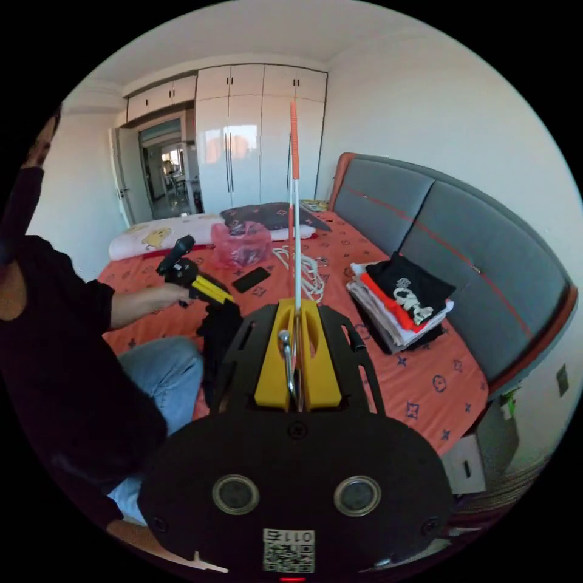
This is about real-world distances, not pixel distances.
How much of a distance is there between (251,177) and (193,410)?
258.7cm

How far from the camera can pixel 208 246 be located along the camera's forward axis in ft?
3.33

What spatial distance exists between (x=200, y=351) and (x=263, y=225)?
83.8 cm

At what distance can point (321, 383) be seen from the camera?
6.4 centimetres

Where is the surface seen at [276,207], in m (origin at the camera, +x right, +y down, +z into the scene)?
(-0.121, -0.631, 1.106)

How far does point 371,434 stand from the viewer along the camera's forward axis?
1.61 inches

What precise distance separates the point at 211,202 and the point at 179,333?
7.415ft

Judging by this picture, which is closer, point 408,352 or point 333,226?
point 408,352

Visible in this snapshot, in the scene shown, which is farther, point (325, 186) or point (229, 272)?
point (325, 186)

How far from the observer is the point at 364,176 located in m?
1.14

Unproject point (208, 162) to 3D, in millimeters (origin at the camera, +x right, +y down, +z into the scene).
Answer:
(-1116, -1771, 1671)

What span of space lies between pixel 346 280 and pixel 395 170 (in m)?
0.89

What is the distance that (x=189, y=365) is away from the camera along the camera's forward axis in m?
0.39

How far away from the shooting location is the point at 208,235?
97.2 centimetres

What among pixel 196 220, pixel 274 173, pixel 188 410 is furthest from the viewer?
pixel 274 173

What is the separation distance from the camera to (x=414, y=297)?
0.50 metres

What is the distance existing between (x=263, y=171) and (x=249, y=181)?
9.43 inches

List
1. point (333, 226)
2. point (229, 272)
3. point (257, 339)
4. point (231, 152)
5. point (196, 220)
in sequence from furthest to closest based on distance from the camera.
point (231, 152)
point (333, 226)
point (196, 220)
point (229, 272)
point (257, 339)

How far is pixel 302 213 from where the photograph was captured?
1094 mm

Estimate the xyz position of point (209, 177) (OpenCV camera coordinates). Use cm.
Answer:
(-113.3, -162.7, 182.0)

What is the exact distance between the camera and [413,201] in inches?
31.50

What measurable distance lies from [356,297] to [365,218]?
85.8 cm

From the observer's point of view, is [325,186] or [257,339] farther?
[325,186]
